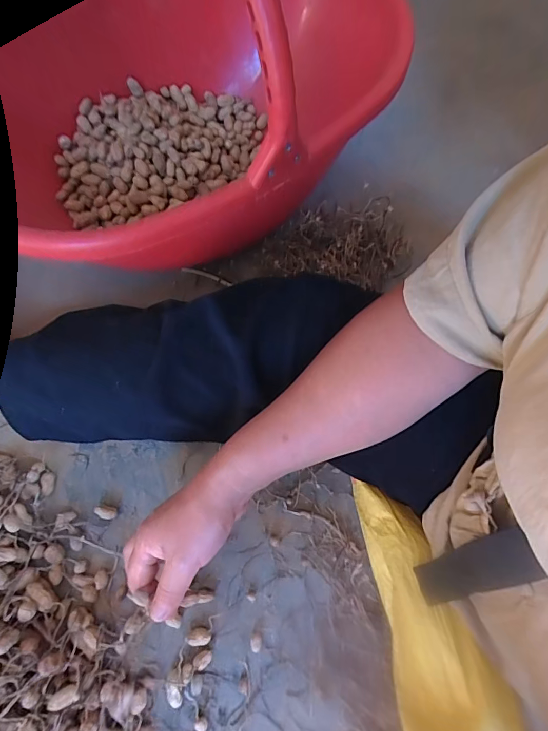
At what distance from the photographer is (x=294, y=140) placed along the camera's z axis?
34.5 cm

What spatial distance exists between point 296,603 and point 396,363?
0.912ft

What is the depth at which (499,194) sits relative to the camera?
242 mm

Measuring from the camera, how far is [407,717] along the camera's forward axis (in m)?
0.325

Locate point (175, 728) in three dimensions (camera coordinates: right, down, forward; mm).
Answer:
(-90, 331, 366)

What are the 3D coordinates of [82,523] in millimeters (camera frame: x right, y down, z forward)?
(-197, 163, 413)

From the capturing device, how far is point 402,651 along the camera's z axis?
352mm

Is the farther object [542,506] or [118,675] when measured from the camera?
[118,675]

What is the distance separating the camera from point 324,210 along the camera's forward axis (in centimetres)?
53.8

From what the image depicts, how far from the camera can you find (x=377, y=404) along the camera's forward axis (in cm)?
28.5

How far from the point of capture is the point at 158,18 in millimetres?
539

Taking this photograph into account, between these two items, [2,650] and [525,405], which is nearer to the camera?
[525,405]

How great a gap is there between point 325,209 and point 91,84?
471 mm

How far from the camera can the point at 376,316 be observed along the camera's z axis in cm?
29.2

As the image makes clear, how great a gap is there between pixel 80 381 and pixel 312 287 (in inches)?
8.90

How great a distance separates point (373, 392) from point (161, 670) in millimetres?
332

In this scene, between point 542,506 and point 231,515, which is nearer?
point 542,506

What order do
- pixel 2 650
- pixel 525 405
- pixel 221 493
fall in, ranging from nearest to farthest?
pixel 525 405 < pixel 221 493 < pixel 2 650

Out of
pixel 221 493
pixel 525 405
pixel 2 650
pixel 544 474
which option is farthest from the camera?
pixel 2 650

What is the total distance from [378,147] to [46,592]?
0.724m

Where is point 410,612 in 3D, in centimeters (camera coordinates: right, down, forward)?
(12.0, 21.7, 35.3)

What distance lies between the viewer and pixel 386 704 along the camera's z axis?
368 mm

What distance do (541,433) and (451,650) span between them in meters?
0.243
